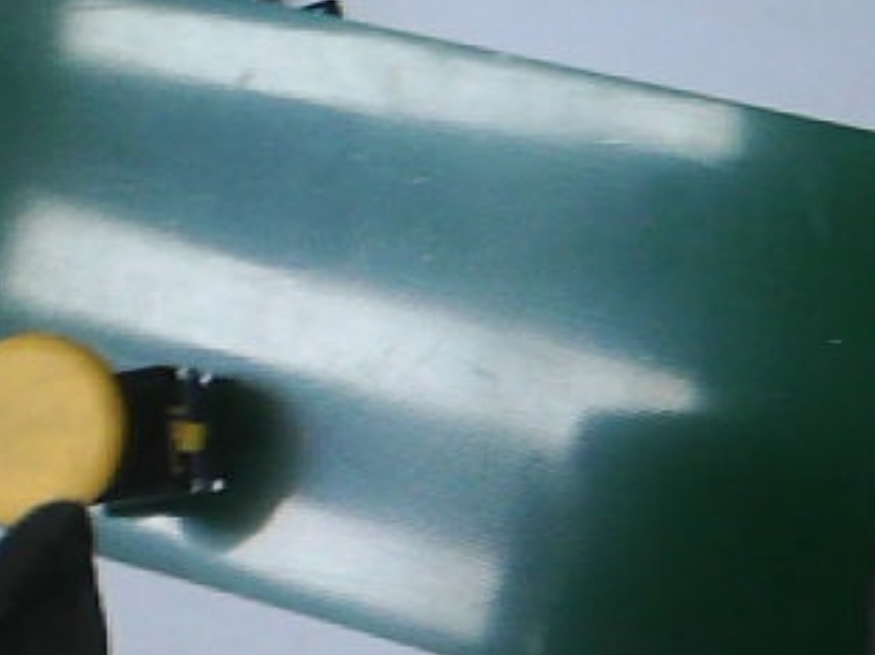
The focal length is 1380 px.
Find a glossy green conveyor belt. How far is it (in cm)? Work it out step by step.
Pixel: (583, 352)
Edge pixels: (410, 639), (531, 67)
Size in pixels = sqrt((531 - 410)^2 + (639 - 67)^2) = 585 px
Real size: about 14.0 cm
Distance from the camera = focal length * real size / size in pixels = 1380 * 14.0 / 585 = 33.0 cm
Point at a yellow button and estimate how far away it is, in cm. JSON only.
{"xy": [35, 409], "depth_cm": 27.5}
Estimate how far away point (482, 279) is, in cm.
33.6
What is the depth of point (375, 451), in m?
0.33
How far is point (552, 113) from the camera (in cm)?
34.0
